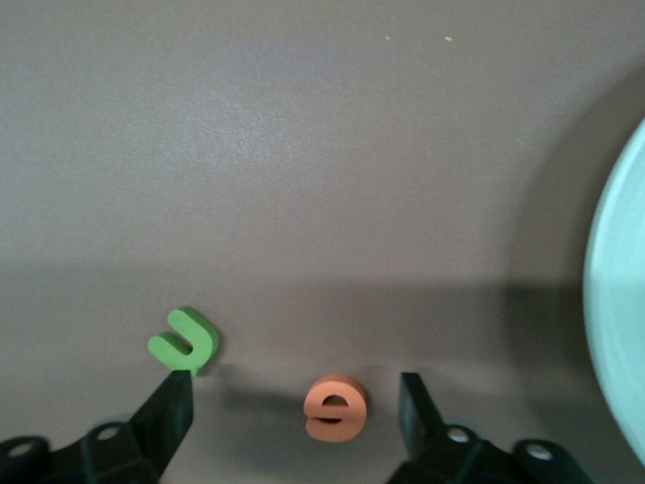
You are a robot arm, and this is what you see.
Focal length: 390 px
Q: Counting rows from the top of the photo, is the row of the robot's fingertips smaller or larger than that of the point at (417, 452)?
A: Smaller.
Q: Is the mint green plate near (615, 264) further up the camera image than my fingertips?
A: Yes.
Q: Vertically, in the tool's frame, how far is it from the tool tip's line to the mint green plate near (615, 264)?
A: Up 5.5 cm.
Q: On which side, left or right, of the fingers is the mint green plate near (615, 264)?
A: Right.
